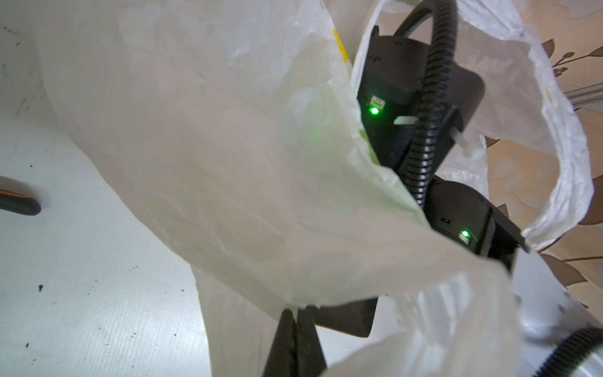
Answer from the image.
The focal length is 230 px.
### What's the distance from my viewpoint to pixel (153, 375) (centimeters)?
Pixel (153, 375) sits about 23.2 centimeters away.

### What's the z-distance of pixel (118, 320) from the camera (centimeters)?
21.7 centimeters, roughly.

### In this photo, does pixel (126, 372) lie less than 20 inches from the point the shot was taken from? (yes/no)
Yes.

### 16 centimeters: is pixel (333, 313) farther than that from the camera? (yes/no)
Yes.

